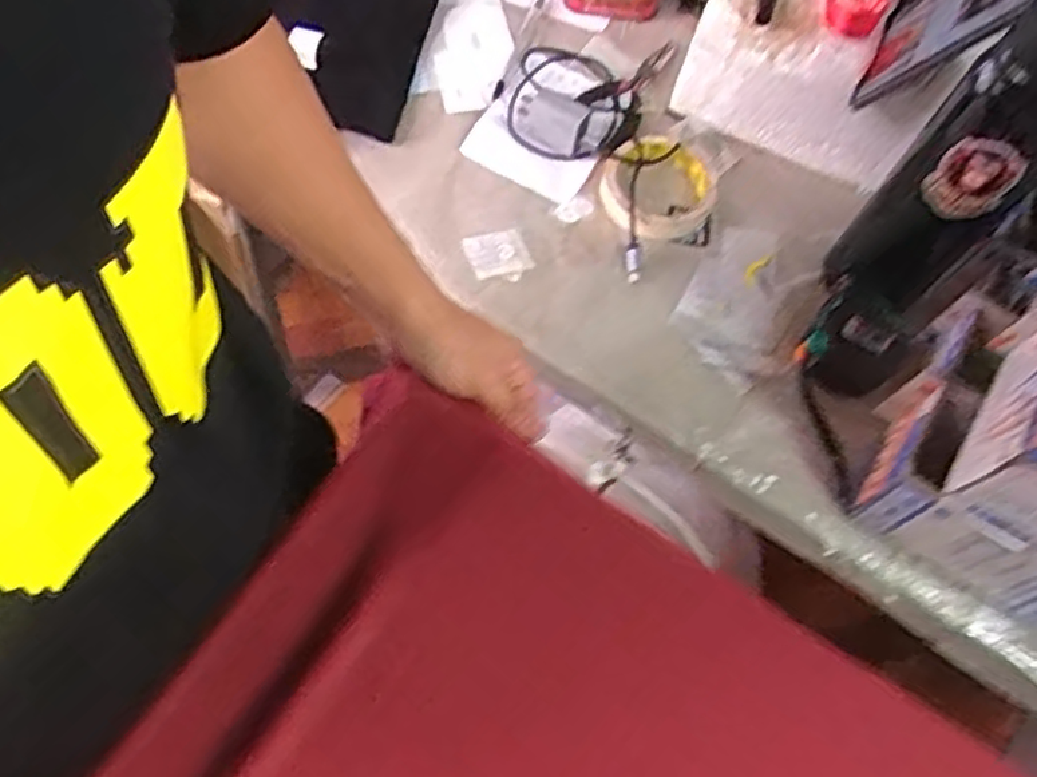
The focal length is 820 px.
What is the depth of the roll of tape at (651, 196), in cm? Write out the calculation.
Edge pixels: (598, 189), (717, 189)
Physical size ~ 10.2 cm
Apparent size = 717 - 598 = 119 px
Depth = focal length * physical size / apparent size = 820 * 10.2 / 119 = 70.3 cm
